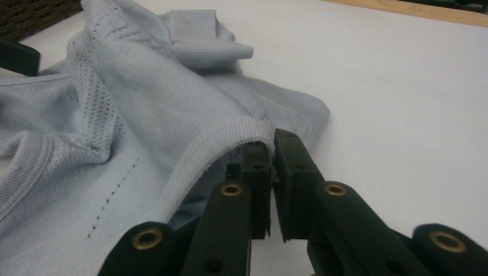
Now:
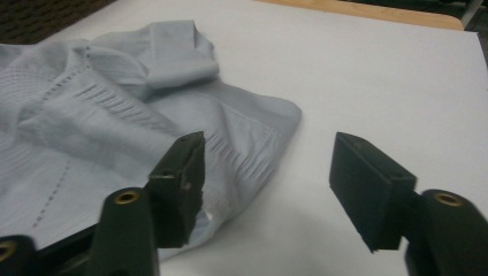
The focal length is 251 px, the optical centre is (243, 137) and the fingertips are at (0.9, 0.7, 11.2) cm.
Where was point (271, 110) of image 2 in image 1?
[300, 104]
